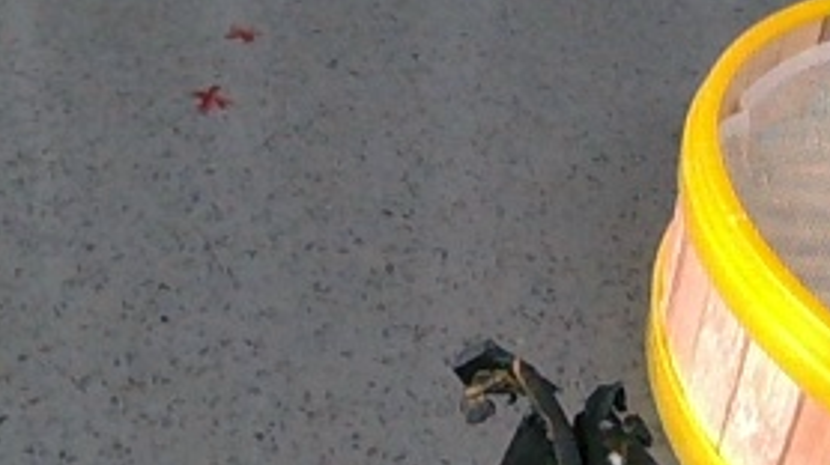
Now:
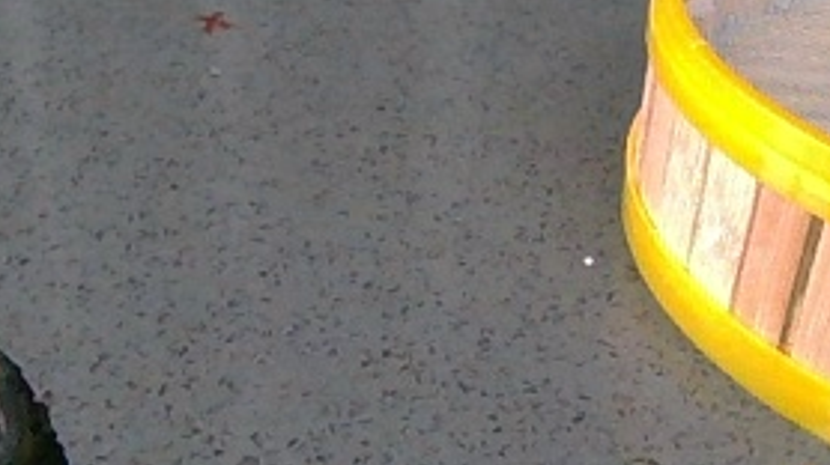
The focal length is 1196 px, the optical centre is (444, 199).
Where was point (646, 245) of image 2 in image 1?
[672, 408]
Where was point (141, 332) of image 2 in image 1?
out of view
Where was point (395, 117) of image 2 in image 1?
[403, 225]
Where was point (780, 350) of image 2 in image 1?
out of view
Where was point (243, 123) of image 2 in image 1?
[240, 233]
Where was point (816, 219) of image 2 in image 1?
out of view
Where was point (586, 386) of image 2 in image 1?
out of view
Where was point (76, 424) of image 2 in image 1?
out of view
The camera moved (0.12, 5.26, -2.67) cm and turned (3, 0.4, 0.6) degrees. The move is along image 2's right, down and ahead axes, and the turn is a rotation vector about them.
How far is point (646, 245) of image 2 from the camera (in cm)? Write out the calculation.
Same point in image 1: (672, 408)
Lens distortion: small
Without the rotation = (672, 408) rotated by (-3, -0.4, -0.6) degrees = (668, 470)
Parallax in y = 470 - 245 = 225 px
Pixels from centre = 470 - 199 = 271 px
Depth = (focal length * move down - pixels from centre * move ahead) / parallax = (1196 * 5.26 - 271 * (-2.67)) / 225 = (6290.96 - (-723.57)) / 225 = 7014.53 / 225 = 31.2 cm
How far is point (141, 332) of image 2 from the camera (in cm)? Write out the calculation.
Same point in image 1: out of view, so can't triangulate
Depth ≈ 28.5 cm
